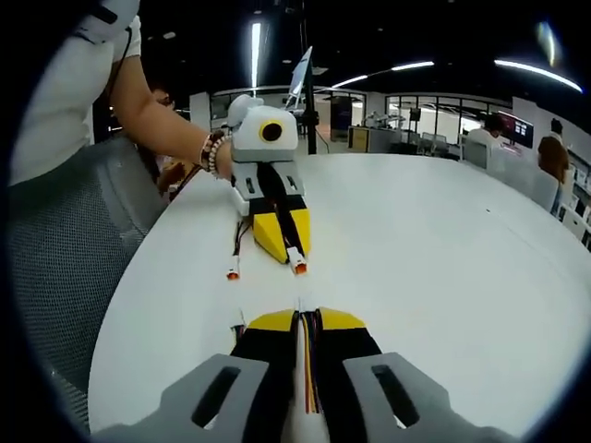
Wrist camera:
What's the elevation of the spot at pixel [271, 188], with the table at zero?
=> about 3.9cm
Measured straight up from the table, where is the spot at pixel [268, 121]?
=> about 12.1cm
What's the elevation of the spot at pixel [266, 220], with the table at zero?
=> about 3.2cm
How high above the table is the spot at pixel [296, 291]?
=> about 0.0cm
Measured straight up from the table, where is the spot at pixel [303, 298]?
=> about 0.0cm
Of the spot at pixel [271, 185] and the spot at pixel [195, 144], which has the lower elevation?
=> the spot at pixel [271, 185]
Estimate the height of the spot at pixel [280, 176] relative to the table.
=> about 5.5cm
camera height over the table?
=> about 11.9cm
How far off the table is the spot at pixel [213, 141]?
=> about 10.1cm
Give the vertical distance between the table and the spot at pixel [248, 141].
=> about 9.9cm
